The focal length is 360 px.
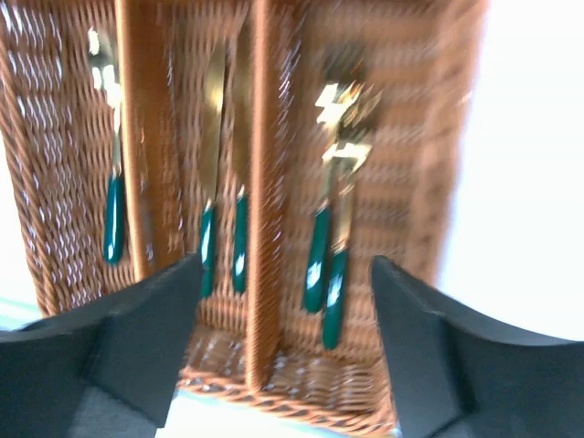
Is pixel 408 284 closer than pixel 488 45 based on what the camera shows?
Yes

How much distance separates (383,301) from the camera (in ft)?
0.419

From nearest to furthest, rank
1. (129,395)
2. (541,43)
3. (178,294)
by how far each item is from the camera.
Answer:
(129,395)
(178,294)
(541,43)

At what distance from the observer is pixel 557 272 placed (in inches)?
8.96

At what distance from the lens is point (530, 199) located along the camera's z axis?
220 millimetres

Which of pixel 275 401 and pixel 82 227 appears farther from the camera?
pixel 82 227

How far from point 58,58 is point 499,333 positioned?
322 mm

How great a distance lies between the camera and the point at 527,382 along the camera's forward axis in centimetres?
5.1

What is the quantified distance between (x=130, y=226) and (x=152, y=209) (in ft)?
0.063

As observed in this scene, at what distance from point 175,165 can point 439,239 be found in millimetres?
191

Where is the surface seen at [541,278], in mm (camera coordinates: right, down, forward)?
(165, 39, 232)

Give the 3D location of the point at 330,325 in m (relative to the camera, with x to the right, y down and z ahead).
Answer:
(0.029, 0.080, 0.269)

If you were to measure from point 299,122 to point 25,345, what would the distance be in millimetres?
205

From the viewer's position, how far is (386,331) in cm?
12.3

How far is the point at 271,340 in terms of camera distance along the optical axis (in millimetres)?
276

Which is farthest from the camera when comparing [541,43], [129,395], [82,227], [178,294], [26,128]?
[82,227]

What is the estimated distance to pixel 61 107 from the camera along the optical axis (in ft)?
0.895

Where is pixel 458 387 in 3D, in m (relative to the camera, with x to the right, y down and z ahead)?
(0.032, 0.032, 0.068)

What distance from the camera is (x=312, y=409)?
24.7cm

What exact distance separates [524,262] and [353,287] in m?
0.115

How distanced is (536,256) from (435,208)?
0.105 metres

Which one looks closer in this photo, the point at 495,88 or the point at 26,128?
the point at 495,88

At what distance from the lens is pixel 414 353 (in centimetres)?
9.4
